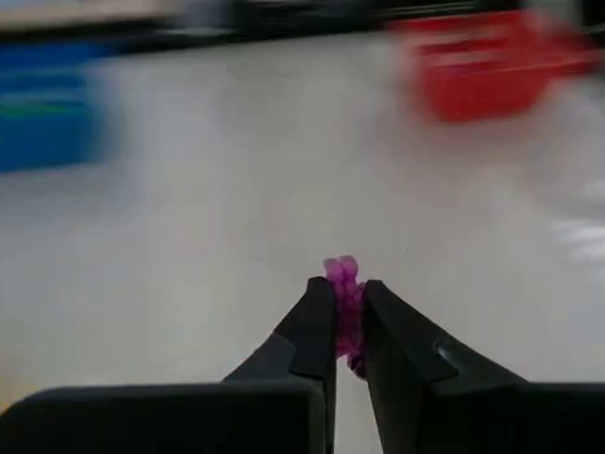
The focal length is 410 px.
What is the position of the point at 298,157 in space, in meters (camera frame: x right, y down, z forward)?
(-0.004, -0.065, 0.378)

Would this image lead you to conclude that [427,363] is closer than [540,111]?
Yes

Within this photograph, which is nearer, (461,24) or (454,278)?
(454,278)

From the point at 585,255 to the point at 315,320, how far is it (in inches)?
11.81

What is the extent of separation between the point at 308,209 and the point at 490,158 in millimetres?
178

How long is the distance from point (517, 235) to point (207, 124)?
30.4cm

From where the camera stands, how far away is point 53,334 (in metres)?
0.271

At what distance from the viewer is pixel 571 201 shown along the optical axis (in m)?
0.332

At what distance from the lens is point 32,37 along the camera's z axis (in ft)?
1.669

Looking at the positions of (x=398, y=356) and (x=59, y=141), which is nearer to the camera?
(x=398, y=356)

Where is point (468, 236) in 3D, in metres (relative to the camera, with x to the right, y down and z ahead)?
(0.128, 0.007, 0.312)

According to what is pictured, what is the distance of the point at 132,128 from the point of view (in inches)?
16.37

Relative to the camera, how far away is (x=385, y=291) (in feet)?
0.322

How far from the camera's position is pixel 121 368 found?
0.255 metres

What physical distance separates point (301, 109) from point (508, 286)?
26.2 cm

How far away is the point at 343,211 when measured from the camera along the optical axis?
13.13 inches

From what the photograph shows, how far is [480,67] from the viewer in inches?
14.66

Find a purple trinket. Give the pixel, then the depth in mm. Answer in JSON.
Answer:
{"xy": [343, 293], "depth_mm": 101}
